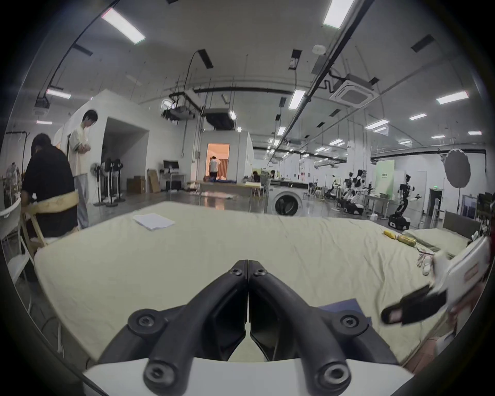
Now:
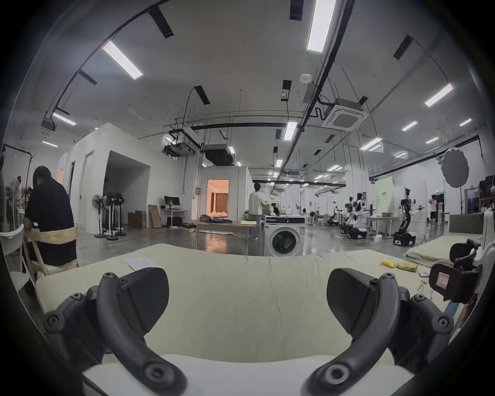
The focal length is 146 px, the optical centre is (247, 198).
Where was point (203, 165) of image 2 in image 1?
[204, 128]
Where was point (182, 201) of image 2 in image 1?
[181, 165]
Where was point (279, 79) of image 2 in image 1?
[289, 47]
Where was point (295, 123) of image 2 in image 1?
[302, 92]
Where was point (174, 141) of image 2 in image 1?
[174, 105]
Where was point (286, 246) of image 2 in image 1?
[287, 211]
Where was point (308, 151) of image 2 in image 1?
[312, 122]
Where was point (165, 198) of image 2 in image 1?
[164, 162]
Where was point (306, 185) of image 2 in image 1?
[306, 156]
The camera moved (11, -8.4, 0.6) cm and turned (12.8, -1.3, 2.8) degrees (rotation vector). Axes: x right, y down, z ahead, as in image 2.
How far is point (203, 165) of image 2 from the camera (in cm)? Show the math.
In image 1: (204, 128)
Lens distortion: too large to triangulate
Depth ≈ 728.6 cm
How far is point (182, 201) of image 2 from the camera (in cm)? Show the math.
In image 1: (181, 165)
Lens distortion: too large to triangulate
Depth ≈ 635.9 cm
